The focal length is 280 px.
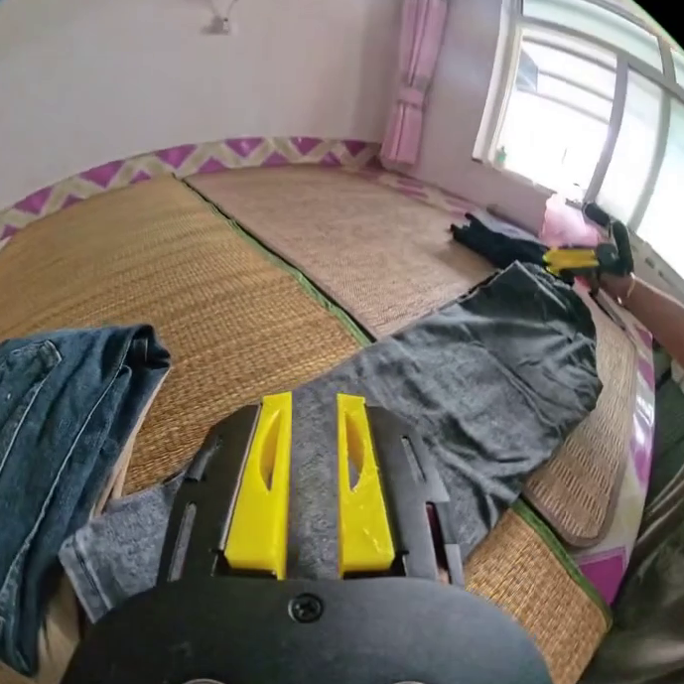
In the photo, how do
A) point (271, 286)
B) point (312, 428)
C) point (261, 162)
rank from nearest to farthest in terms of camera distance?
point (312, 428) → point (271, 286) → point (261, 162)

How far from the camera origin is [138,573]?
166mm

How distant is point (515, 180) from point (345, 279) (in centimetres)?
223.7

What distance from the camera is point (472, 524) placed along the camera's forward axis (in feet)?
0.90

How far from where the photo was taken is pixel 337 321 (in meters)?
0.57

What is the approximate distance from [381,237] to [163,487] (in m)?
1.04

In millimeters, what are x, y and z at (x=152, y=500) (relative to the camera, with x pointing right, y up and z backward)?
(-211, -168, -229)

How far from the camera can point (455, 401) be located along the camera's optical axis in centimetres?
44.0

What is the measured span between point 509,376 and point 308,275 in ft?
1.72

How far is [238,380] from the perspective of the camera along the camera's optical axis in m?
0.42

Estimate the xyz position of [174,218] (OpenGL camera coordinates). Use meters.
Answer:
(-0.662, 0.534, -0.975)

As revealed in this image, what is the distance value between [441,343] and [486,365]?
10.8cm

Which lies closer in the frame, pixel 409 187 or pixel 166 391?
pixel 166 391

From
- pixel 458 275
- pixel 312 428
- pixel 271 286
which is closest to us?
pixel 312 428

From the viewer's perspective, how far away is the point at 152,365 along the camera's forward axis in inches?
14.03

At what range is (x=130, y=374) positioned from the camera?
326 millimetres

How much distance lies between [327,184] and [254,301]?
4.877 feet

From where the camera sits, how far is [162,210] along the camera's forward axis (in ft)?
3.49

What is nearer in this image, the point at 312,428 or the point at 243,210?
the point at 312,428

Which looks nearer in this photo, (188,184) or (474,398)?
(474,398)

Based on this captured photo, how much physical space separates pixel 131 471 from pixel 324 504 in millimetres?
264

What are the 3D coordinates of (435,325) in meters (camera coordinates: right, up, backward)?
(0.193, 0.039, -0.570)

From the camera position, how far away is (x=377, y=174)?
2.40m
